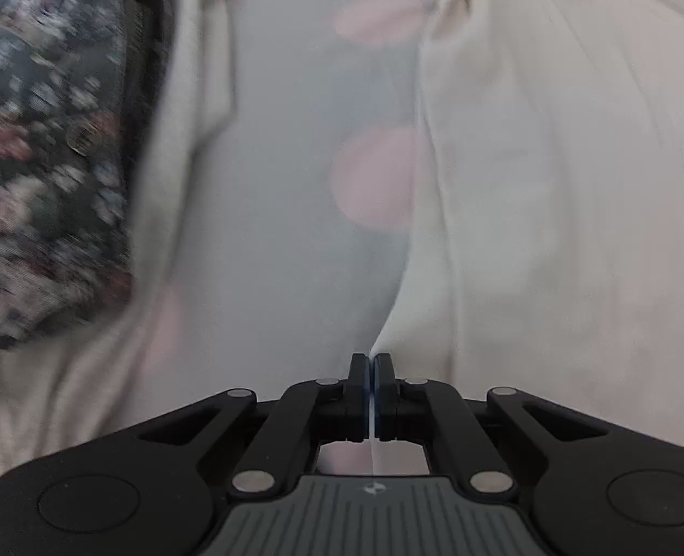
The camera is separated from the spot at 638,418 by 0.192 metres.
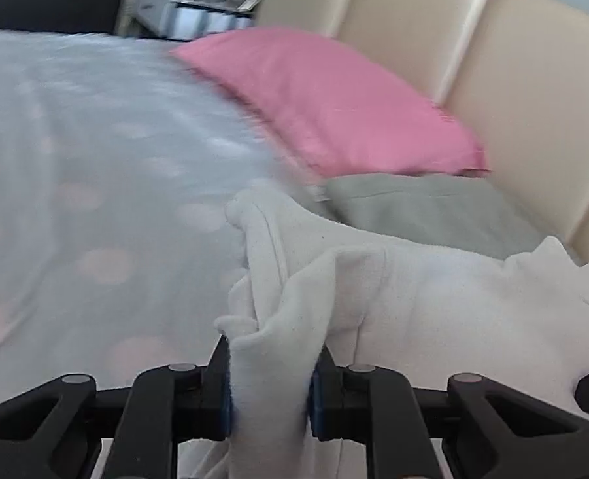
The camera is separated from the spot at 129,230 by 0.608 metres.
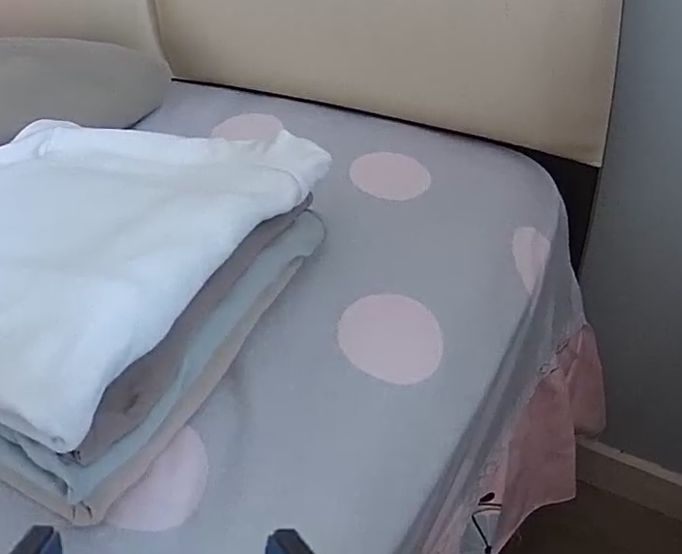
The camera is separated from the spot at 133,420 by 0.347 metres.
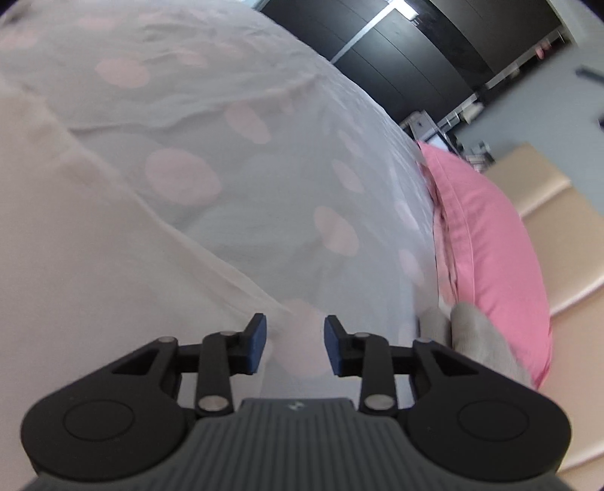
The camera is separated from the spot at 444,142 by 1.261 metres.
